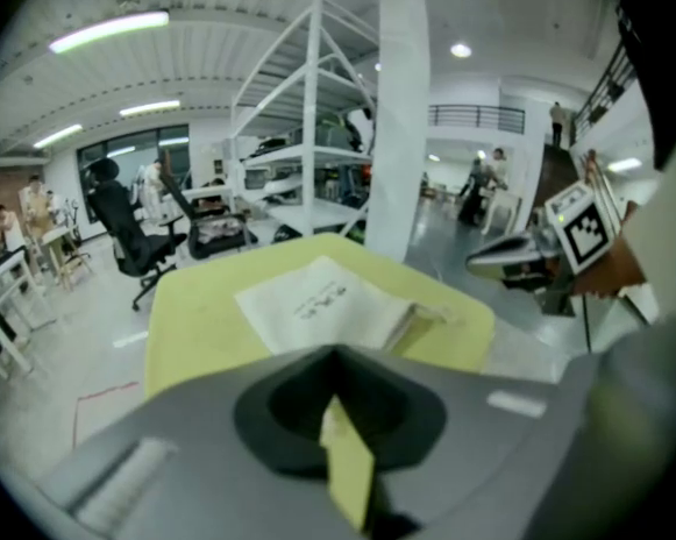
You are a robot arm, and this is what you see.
Please tell me the depth of pixel <482, 235> as seen from the camera. Tell me briefly. -> Roughly 225.8 centimetres from the viewpoint.
Please tell me the depth of pixel <468, 161> as seen from the camera. Tell me briefly. -> Roughly 431.1 centimetres from the viewpoint.
Please tell me the depth of pixel <237, 349> as seen from the camera. Tell me briefly. -> Roughly 23.9 centimetres from the viewpoint.
